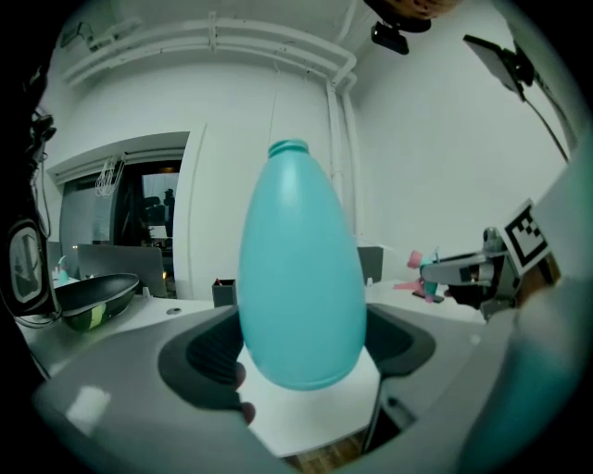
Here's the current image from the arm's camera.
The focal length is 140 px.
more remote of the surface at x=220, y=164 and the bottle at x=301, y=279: the surface at x=220, y=164
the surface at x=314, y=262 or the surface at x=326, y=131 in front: the surface at x=314, y=262
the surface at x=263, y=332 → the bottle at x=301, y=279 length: 2.9 cm
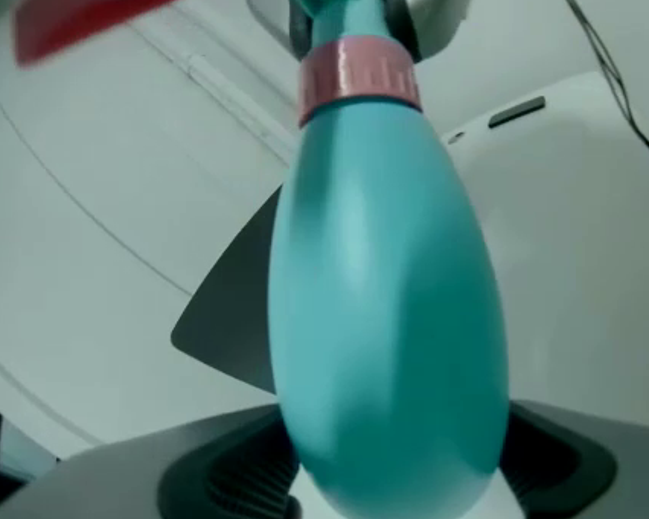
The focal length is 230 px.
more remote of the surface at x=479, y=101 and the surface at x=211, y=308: the surface at x=479, y=101
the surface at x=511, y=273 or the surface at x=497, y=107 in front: the surface at x=511, y=273
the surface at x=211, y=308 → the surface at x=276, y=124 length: 58.4 cm
